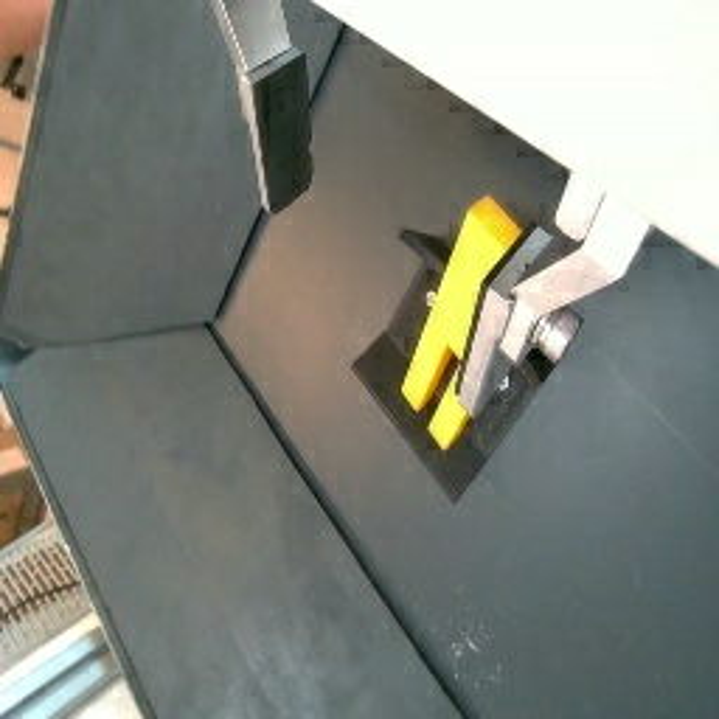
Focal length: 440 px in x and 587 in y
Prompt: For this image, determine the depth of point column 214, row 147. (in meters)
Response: I'd estimate 0.421m.

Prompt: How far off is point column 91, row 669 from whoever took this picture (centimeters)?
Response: It's 42.2cm away.

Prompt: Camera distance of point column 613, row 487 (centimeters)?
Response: It's roughly 31.4cm from the lens.

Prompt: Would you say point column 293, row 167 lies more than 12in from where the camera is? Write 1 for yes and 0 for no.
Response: 0

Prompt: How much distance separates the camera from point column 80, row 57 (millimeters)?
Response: About 383mm.

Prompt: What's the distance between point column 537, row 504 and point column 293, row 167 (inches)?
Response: Somewhere around 11.3in.

